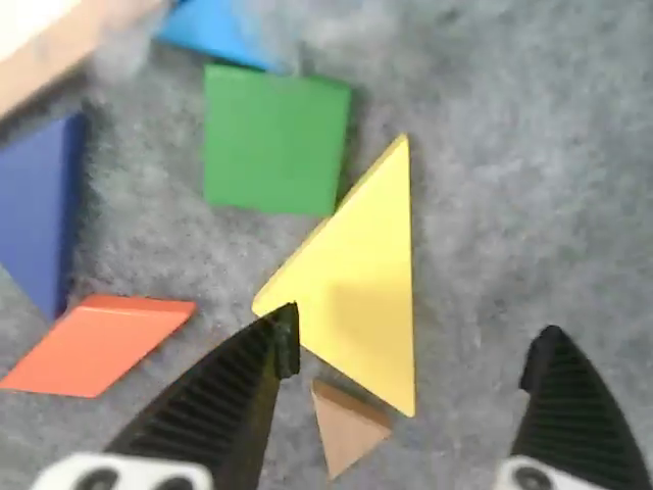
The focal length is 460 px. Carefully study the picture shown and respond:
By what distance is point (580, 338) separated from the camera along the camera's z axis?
16.0cm

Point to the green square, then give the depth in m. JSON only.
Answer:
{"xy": [272, 138], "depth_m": 0.122}

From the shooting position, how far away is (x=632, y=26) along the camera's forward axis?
4.57 inches

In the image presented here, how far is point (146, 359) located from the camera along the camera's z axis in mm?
161

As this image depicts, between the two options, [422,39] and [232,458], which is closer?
[232,458]

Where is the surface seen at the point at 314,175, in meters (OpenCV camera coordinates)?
(-0.002, -0.018, 0.126)

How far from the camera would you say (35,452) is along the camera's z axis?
181 mm

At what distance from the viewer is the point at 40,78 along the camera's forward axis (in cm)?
11.6

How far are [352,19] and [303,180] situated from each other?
0.042 m

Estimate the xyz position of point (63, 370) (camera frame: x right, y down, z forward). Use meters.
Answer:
(-0.086, 0.044, 0.156)

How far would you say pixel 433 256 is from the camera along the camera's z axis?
14.5cm

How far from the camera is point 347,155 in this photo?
13.0 cm

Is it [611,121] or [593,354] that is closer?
[611,121]

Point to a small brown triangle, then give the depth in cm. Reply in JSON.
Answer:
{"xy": [347, 428], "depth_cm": 17.1}

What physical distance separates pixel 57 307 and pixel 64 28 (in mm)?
83

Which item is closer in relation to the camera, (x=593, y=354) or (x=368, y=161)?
(x=368, y=161)

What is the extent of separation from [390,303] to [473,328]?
1.37 inches

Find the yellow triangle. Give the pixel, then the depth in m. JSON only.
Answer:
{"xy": [362, 281], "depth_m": 0.140}

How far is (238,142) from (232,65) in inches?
0.74

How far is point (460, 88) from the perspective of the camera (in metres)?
0.122
